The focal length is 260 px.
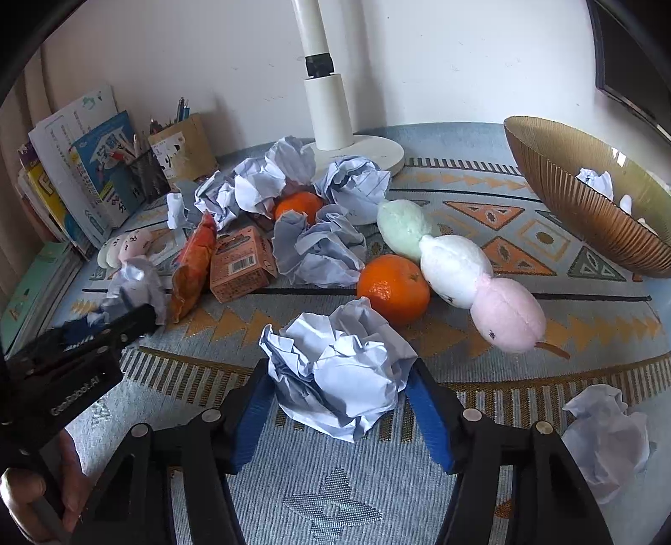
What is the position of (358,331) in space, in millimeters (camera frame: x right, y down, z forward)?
(9, 23, 101)

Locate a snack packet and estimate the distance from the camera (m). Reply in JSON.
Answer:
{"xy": [192, 268], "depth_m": 0.160}

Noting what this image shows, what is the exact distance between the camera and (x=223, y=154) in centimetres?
41.7

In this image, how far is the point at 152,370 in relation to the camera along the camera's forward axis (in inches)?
5.79

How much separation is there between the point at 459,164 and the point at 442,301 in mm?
215

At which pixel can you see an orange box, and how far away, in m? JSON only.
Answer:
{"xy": [238, 264], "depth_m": 0.175}

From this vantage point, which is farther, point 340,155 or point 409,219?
point 340,155

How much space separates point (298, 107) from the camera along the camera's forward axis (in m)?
0.343

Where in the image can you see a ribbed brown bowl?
(568, 200)

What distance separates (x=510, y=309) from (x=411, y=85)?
0.352 m

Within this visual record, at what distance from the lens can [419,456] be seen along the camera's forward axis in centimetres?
9.2

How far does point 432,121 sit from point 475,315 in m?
0.341

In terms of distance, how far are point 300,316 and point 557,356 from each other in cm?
14.8

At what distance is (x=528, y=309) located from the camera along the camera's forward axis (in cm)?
8.3

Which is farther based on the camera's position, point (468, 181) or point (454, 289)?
point (468, 181)

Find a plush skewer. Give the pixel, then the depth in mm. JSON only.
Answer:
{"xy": [454, 264], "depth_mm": 113}

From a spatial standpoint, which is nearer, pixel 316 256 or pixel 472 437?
pixel 472 437

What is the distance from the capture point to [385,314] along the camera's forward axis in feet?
0.416

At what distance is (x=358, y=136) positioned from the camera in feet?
1.099

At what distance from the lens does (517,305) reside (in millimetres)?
86

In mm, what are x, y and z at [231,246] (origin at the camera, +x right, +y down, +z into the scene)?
(-81, -21, 191)
